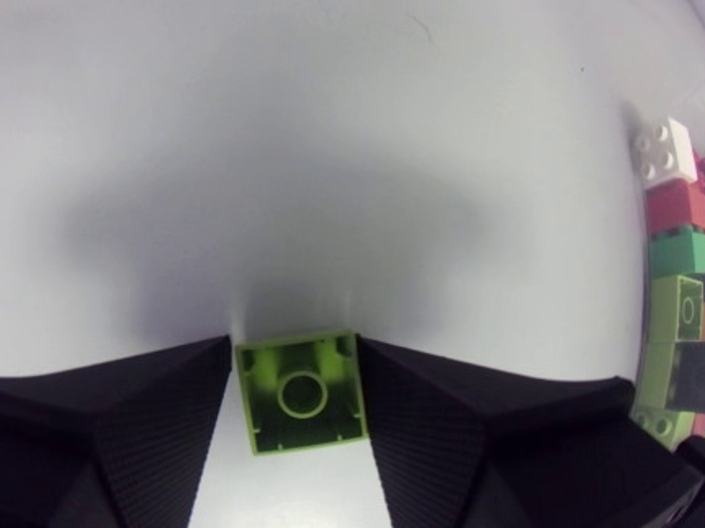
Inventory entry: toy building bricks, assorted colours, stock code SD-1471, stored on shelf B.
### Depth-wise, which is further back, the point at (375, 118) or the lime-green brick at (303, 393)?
The point at (375, 118).

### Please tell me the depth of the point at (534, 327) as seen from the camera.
13.4 centimetres.

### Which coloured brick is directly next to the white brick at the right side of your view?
A red brick is right next to the white one.

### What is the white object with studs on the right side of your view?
A toy building brick

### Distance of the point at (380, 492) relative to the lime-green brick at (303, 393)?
5.3 centimetres.

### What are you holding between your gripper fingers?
A green toy brick

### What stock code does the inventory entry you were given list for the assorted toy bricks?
The stock code listed is SD-1471.

